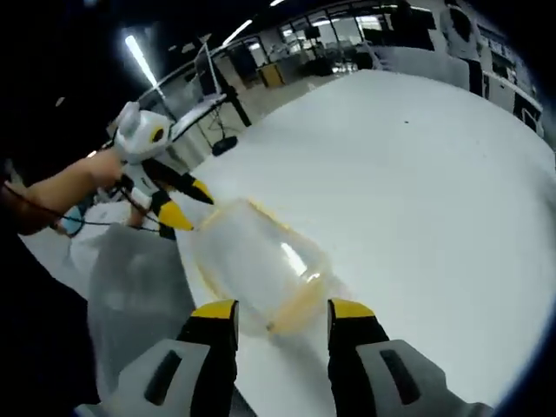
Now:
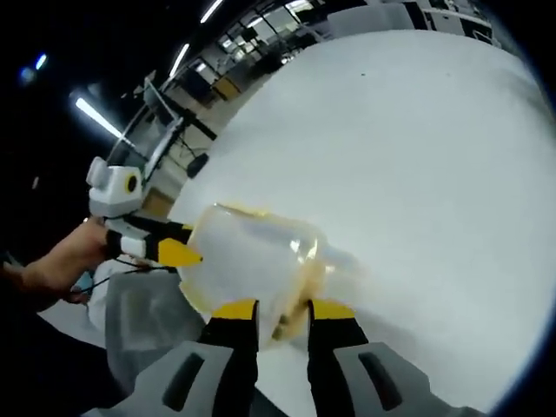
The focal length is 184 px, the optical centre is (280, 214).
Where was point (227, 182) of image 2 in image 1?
[249, 172]
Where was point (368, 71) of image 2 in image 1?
[413, 119]
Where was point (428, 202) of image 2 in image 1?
[418, 260]
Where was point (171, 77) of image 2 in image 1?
[223, 46]
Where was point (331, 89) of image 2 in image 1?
[373, 122]
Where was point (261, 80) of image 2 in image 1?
[307, 80]
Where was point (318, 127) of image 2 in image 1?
[349, 156]
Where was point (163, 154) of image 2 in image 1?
[195, 122]
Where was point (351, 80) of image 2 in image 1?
[394, 121]
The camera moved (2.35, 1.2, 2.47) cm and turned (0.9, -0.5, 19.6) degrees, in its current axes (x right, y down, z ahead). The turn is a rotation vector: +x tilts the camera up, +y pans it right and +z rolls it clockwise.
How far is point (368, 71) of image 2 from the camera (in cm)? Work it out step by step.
Same point in image 1: (413, 119)
Lens distortion: too large to triangulate
Estimated depth: about 31.0 cm
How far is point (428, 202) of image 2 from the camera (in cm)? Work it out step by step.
Same point in image 1: (418, 260)
Lens distortion: too large to triangulate
Estimated depth: about 14.8 cm
